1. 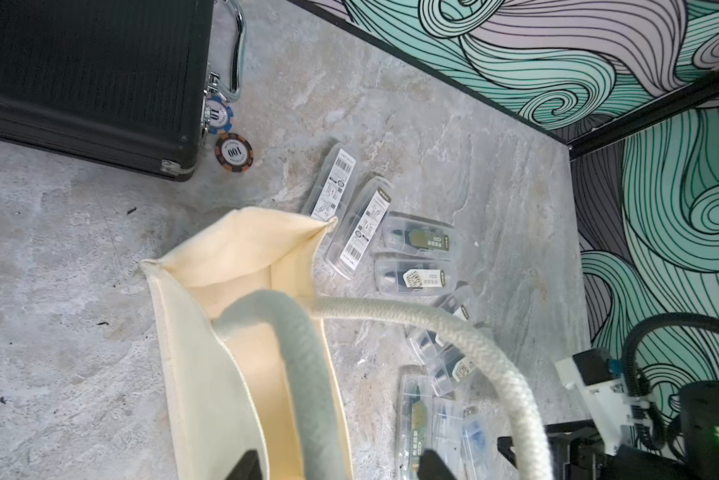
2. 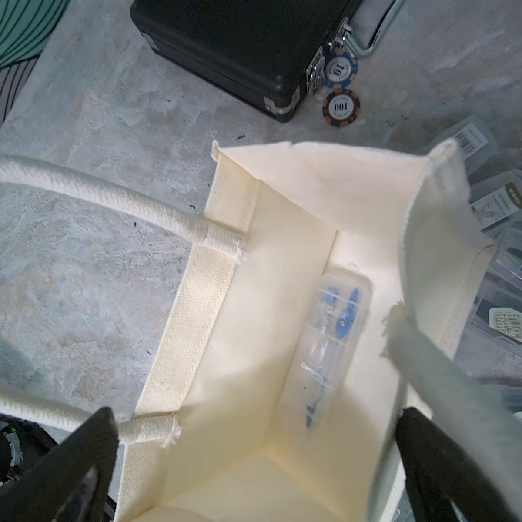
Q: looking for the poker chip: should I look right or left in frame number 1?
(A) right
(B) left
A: (B) left
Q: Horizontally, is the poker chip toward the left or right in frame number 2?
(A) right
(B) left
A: (A) right
